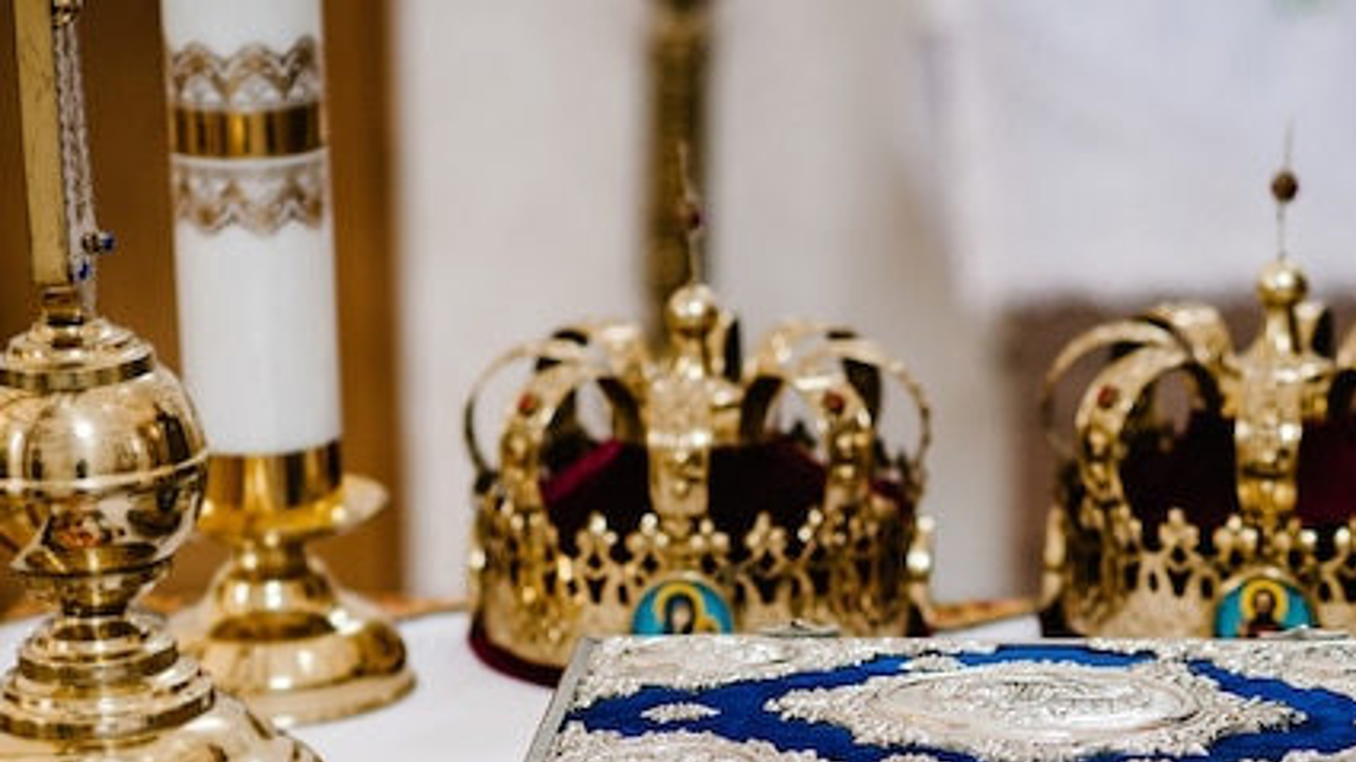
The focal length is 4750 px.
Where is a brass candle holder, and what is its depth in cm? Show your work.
Position in the image: (291, 591)
Opposite edges: (260, 457), (317, 718)
Size in pixels = √((317 − 260)² + (718 − 457)²) = 267 px
Actual size ≈ 10.6 cm
Depth = focal length × actual size ÷ size in pixels = 4750 × 10.6 ÷ 267 = 188.6 cm
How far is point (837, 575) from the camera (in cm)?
188.5
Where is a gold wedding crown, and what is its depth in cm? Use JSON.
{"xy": [1277, 473], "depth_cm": 186.1}
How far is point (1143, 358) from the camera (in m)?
1.899
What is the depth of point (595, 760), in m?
1.582
